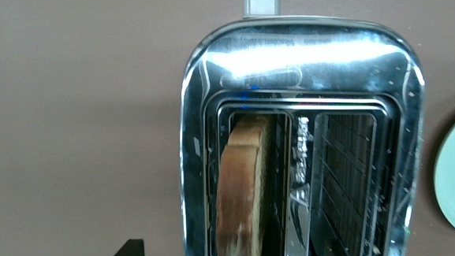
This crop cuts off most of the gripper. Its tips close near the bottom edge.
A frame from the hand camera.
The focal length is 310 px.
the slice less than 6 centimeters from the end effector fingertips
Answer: Yes.
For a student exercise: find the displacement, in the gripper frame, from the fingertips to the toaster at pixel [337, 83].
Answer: Right: 5.8 centimeters, up: 8.8 centimeters and forward: 2.0 centimeters.
